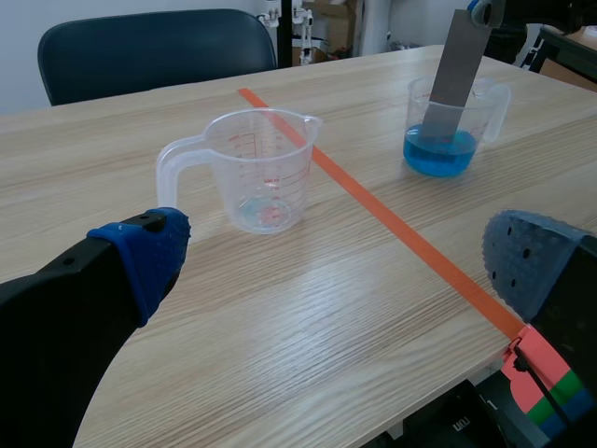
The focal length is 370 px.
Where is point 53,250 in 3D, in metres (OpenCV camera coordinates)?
(-0.212, 0.017, 0.310)

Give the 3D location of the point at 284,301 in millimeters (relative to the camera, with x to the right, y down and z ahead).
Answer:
(-12, 53, 275)

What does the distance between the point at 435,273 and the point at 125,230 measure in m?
0.265

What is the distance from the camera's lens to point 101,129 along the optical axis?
1.581ft

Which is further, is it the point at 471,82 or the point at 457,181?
the point at 457,181

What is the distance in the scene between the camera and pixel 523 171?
1.402 ft

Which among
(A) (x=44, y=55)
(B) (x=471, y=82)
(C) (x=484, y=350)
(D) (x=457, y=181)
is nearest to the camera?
(C) (x=484, y=350)

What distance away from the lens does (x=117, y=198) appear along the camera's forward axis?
1.207ft

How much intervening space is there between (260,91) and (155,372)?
0.483 metres

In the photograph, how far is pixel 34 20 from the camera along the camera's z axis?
4.419 ft

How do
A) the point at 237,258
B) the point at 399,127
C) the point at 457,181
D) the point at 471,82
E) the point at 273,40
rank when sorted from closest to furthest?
the point at 237,258 < the point at 471,82 < the point at 457,181 < the point at 399,127 < the point at 273,40

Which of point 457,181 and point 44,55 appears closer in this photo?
point 457,181

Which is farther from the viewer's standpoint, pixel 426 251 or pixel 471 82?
pixel 471 82

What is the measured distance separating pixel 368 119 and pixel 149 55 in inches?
17.88

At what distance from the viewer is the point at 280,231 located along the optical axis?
0.334m

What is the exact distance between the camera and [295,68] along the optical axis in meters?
0.692

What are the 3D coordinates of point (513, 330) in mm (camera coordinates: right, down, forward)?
(151, 72, 259)

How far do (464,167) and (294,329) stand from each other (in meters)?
0.276

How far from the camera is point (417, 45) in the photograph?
2.451m

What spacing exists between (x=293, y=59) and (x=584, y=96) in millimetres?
1829

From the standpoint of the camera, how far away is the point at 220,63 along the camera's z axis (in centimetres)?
74.7

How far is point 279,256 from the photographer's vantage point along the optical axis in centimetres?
31.2

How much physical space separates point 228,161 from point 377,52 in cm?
259.1
